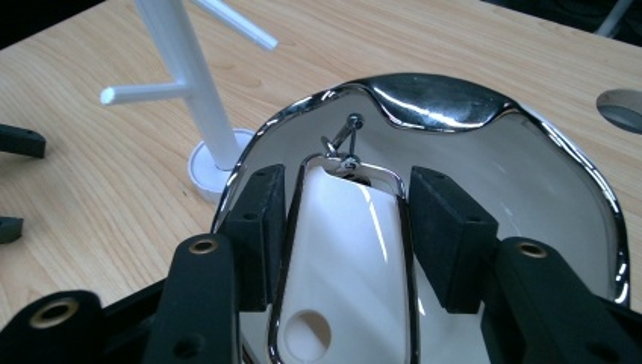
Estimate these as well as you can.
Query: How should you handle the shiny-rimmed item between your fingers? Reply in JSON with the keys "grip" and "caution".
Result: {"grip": "close gently and evenly on both sides", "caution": "avoid scratching the shiny rim or letting the smooth surface slip"}
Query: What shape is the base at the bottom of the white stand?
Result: Round
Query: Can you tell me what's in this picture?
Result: Your black gripper fingers are on either side of a white piece with a shiny metallic rim, above a larger chrome-edged item, with a white pegged stand beside it on a wood-grain table.
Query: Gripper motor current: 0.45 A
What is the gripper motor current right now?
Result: 0.45 A
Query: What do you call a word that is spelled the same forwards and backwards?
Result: It is called a palindrome.
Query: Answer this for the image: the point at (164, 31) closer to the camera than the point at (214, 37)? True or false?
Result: true
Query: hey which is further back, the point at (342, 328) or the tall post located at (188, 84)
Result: the tall post located at (188, 84)
